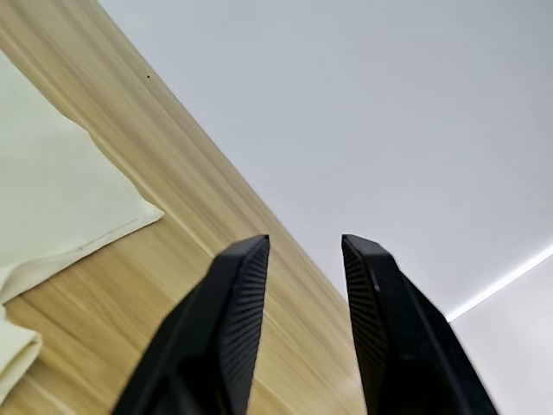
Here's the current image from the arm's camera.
- please estimate depth for the spot at (272, 103)
In mm, please.
- The distance from the camera to the spot at (272, 103) is 570 millimetres.
- The spot at (20, 73) closer than the spot at (541, 35)?
- yes
- Guess how far the spot at (41, 92) is from the lens. In mm, please.
- Relative to the camera, the spot at (41, 92) sits at a depth of 260 millimetres.
- Length of the straight line joining the spot at (41, 92) and the spot at (342, 187) (mm)?
- From the spot at (41, 92) to the spot at (342, 187) it is 552 millimetres.
- Camera distance of the spot at (342, 187) (mm)?
- The depth of the spot at (342, 187) is 647 millimetres.
